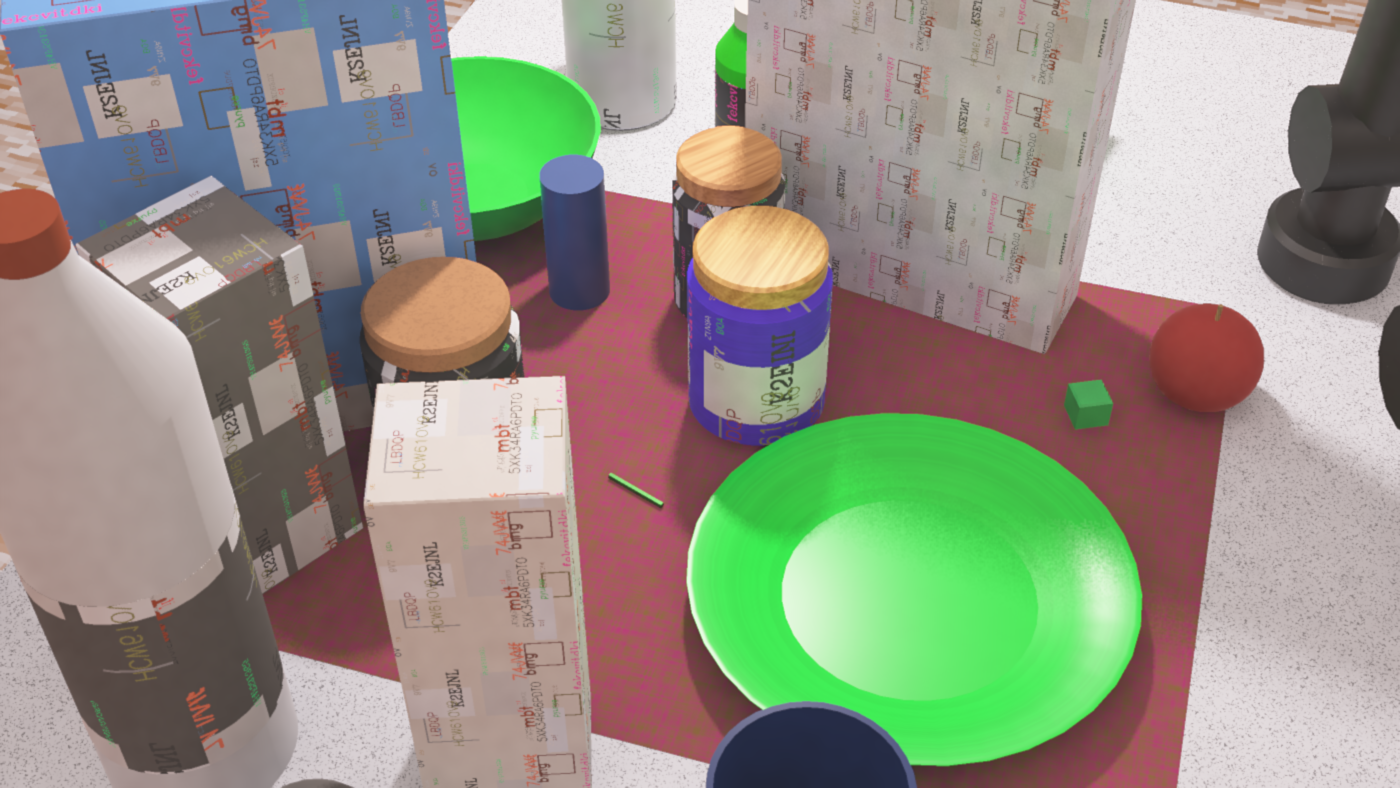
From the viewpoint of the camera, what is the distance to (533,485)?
62.3 cm

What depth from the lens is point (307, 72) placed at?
2.564ft

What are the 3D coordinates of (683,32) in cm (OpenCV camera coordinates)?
(-1.2, -26.0, 122.6)

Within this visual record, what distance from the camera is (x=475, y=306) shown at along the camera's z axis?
83.8cm

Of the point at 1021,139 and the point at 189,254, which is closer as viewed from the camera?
the point at 189,254

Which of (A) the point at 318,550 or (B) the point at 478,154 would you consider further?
(B) the point at 478,154

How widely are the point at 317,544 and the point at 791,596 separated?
0.242m

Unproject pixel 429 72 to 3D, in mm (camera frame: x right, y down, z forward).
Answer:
(-126, -150, 798)

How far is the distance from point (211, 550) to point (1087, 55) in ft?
1.572

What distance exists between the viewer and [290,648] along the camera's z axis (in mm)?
834

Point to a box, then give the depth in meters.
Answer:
(247, 362), 0.768 meters

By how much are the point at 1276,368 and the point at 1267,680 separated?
0.736ft

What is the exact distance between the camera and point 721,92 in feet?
3.526

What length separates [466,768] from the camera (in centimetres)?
73.7

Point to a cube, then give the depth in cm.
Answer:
(1088, 404), 92.7 cm

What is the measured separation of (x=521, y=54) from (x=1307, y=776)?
0.719 meters

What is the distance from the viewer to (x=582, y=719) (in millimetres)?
717

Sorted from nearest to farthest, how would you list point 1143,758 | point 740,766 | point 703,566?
point 740,766
point 1143,758
point 703,566

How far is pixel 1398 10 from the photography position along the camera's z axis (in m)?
0.887
